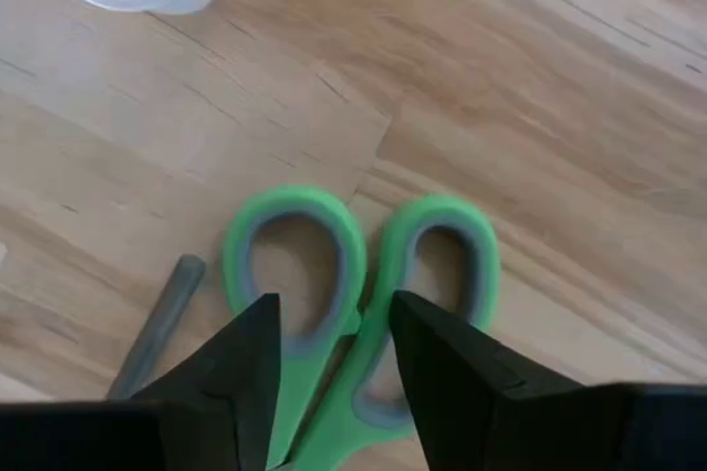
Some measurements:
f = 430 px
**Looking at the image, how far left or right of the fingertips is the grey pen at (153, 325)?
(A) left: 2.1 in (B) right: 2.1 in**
A

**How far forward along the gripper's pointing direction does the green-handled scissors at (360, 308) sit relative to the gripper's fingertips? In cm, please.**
1.1 cm.

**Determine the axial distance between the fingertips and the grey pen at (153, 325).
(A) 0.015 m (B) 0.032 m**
A

